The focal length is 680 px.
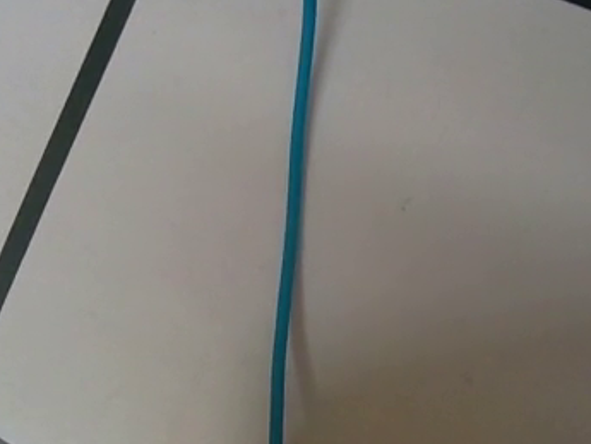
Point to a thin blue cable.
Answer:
(297, 189)

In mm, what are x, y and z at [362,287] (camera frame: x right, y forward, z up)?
(9, 93, -9)

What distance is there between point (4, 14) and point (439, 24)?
2.61 inches

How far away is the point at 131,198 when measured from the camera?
100 millimetres

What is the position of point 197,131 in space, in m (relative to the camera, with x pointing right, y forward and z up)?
(-0.014, 0.099, 0.013)

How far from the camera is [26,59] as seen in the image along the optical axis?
104 millimetres

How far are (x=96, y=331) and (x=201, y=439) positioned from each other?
2.2 cm

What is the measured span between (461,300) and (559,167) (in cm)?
2.1

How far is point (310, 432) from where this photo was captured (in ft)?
0.305

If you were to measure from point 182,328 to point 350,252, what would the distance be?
27mm

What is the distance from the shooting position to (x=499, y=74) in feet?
0.303

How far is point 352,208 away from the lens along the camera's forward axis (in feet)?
0.310

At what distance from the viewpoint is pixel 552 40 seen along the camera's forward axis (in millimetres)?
92

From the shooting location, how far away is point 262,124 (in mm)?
97

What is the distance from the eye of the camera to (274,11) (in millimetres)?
98
